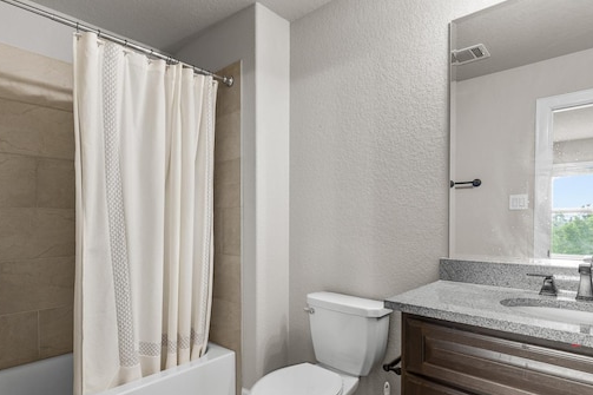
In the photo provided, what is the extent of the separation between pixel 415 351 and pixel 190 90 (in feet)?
5.56

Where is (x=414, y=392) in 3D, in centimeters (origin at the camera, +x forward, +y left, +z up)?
(123, -40, -66)

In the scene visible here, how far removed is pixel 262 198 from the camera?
6.94 feet

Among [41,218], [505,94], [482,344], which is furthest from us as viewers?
[41,218]

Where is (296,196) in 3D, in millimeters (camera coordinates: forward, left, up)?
(2246, 7, 4)

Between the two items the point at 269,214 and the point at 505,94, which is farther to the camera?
the point at 269,214

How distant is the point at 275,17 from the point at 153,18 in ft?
2.48

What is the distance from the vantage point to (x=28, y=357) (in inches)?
72.5

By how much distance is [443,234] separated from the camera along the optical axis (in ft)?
5.61

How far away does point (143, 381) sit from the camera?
1.66 m

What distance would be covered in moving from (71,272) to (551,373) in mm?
2302

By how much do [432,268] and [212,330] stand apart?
55.2 inches

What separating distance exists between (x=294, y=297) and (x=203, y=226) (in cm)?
72

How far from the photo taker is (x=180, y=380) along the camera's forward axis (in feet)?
5.89

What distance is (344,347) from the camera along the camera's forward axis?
173 cm

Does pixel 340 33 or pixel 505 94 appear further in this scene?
pixel 340 33

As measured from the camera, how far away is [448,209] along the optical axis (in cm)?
170

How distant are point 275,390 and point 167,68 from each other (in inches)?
67.5

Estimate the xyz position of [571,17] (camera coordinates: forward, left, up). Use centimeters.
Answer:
(151, -104, 69)

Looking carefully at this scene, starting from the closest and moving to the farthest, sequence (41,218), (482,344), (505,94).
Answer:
(482,344), (505,94), (41,218)

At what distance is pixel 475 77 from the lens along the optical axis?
170cm

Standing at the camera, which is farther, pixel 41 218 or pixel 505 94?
pixel 41 218

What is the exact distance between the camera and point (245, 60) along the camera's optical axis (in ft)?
7.11
